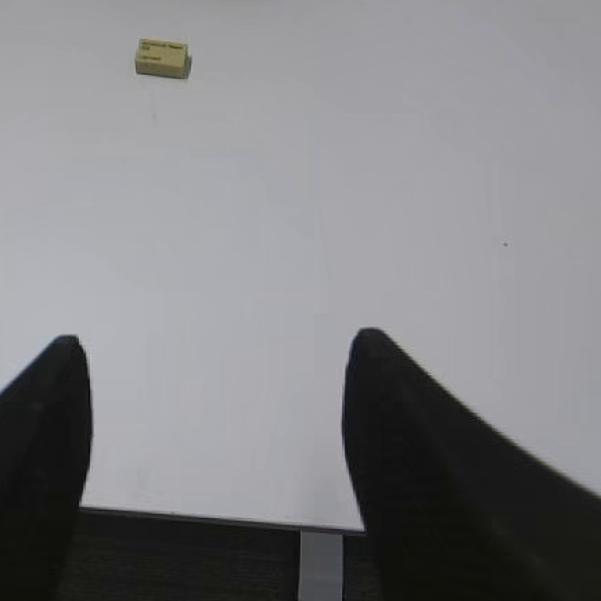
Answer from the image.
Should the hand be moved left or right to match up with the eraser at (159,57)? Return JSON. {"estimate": "left"}
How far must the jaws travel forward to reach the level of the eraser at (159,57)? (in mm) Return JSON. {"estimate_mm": 347}
